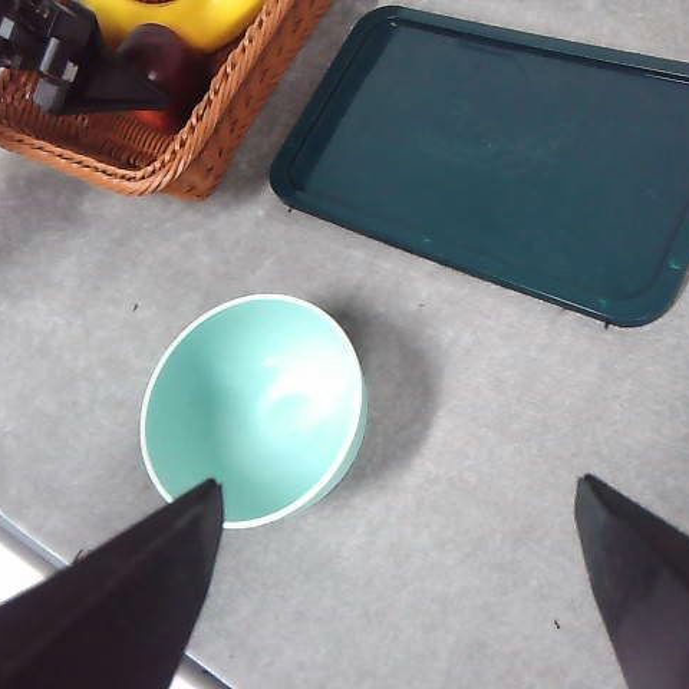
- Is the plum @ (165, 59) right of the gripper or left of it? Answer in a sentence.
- The lateral correction needed for the plum @ (165, 59) is to the left.
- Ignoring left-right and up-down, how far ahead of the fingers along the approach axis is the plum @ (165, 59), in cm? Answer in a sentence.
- The forward distance from the fingertips along the approach axis to the plum @ (165, 59) is 36.4 centimetres.
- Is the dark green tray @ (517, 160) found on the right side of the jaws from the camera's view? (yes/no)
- Yes
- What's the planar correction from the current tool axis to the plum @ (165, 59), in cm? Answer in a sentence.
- The sideways and vertical offset from the gripper's axis to the plum @ (165, 59) is 15.4 centimetres left and 9.1 centimetres up.
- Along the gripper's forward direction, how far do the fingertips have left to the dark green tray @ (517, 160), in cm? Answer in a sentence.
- The fingertips would draw even with the dark green tray @ (517, 160) after a forward move of 29.7 centimetres.
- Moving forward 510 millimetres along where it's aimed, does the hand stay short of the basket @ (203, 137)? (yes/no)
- No
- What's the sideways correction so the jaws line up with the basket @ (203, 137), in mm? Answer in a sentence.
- The lateral move that lines the hand up with the basket @ (203, 137) is 117 millimetres left.
